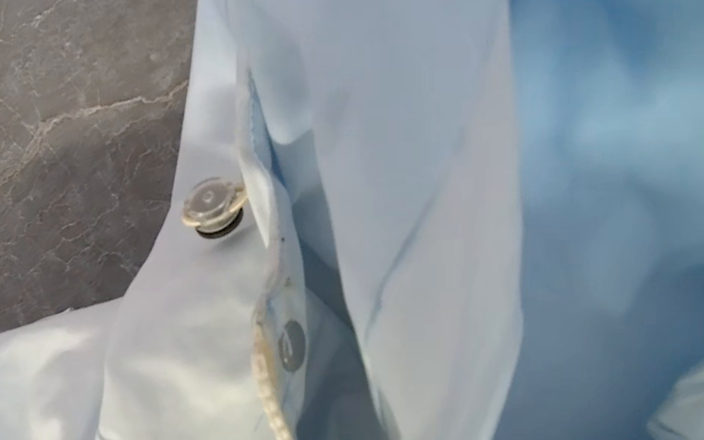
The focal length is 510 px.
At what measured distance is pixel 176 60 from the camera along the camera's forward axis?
0.604 feet

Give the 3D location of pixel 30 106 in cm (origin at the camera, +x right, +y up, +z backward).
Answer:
(-13.7, 4.7, -19.5)

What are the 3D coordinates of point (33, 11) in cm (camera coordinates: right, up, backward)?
(-13.2, 8.2, -18.9)

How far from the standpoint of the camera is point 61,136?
0.194 meters

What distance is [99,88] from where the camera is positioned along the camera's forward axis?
0.622ft

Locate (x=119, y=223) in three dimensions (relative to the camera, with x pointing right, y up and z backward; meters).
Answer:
(-0.097, -0.001, -0.196)

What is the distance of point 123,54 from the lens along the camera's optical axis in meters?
0.187

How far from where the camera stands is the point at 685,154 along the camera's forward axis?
0.161 metres

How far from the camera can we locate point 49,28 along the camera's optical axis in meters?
0.189

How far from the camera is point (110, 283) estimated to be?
20.0cm

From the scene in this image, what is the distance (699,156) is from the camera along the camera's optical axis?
0.161m

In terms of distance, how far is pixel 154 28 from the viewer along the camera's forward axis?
18.4 cm
